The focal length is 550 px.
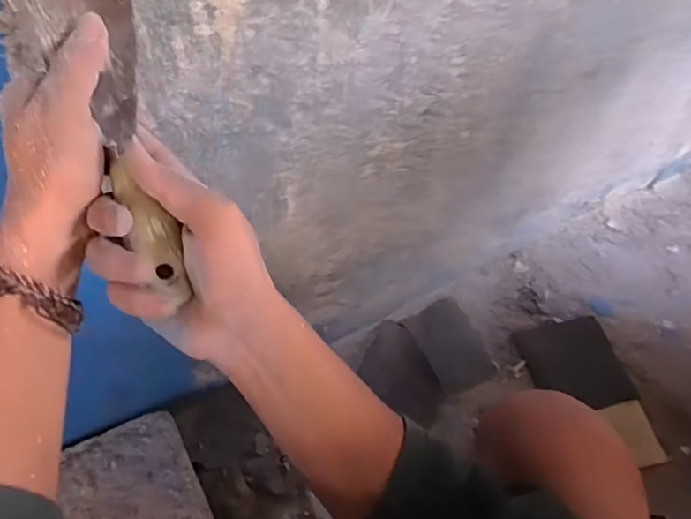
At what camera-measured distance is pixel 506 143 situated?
693 millimetres

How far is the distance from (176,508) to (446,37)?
586mm

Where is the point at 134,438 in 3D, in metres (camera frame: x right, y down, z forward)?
(-0.261, 0.221, 0.674)

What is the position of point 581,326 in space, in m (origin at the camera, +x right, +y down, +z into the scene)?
(0.372, 0.105, 0.916)

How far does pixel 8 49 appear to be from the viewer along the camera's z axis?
1.037ft

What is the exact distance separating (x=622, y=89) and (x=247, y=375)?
690mm

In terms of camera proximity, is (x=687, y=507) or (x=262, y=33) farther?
(x=687, y=507)

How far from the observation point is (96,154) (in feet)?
0.91

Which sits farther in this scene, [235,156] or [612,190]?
[612,190]

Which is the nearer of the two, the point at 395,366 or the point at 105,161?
the point at 105,161

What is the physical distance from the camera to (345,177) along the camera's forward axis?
1.902ft

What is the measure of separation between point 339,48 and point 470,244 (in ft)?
1.62

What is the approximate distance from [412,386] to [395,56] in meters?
0.50

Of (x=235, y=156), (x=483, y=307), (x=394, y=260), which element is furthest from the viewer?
(x=483, y=307)

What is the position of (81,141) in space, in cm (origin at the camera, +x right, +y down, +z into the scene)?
(-13.2, -5.9, 26.7)

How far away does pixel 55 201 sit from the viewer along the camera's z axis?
26.3 centimetres

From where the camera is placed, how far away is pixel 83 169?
0.886ft

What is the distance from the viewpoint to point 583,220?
105.1 centimetres

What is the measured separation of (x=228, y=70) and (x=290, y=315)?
212 millimetres

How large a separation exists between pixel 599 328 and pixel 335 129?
0.61m

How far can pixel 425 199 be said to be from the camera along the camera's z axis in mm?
703

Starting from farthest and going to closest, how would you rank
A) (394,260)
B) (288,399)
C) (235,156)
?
(394,260) → (235,156) → (288,399)

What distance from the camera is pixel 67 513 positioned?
0.61 m
